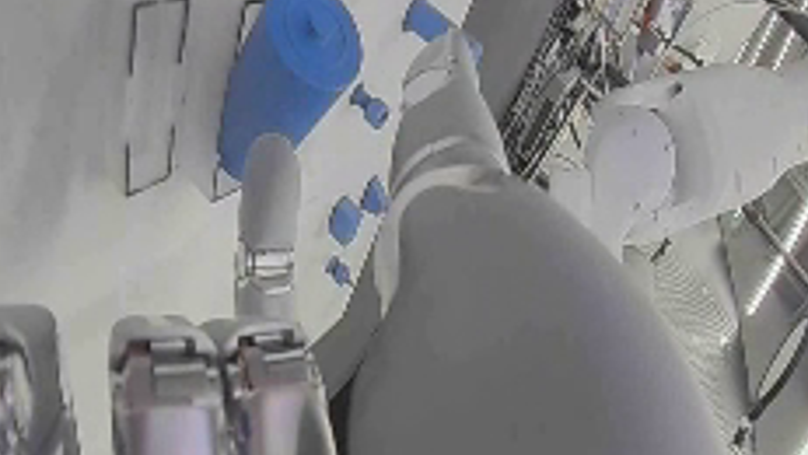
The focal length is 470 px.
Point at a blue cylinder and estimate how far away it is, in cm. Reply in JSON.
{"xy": [292, 64], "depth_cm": 12.8}
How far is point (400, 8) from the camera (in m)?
0.240
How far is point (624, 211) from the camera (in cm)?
34.2
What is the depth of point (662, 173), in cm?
32.3
